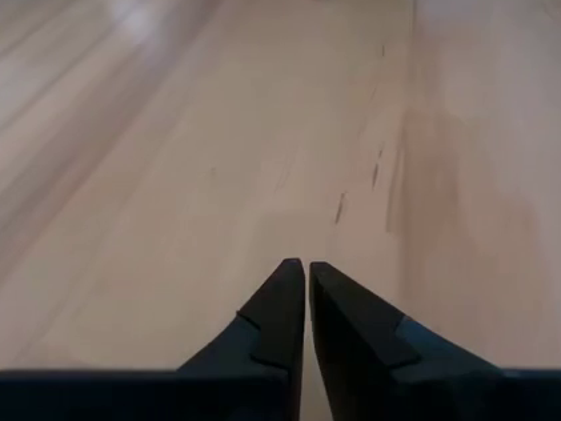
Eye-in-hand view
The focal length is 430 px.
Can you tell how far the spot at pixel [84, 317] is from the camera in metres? ~0.121 m.
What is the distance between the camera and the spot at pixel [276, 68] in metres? ~0.211 m.
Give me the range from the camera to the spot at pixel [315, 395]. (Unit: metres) ~0.110 m.
